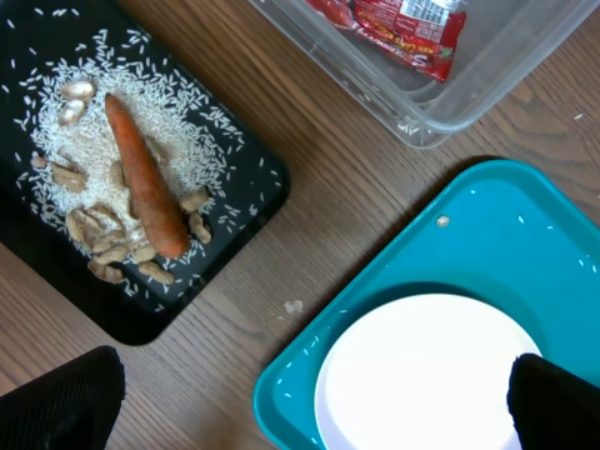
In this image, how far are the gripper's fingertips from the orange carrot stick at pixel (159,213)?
approx. 239 mm
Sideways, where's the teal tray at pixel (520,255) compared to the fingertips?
159 mm to the right
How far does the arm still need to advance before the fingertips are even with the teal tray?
approx. 205 mm
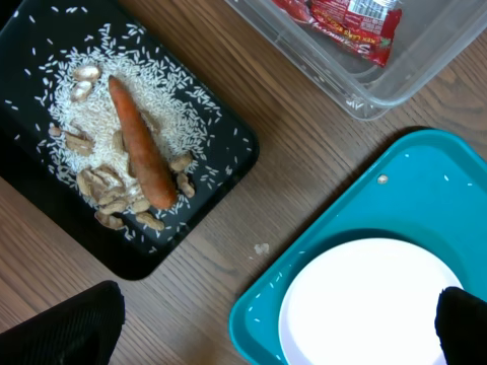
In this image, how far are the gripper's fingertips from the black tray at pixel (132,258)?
approx. 286 mm
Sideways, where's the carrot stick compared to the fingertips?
119 mm to the left
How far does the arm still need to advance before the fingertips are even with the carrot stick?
approx. 204 mm
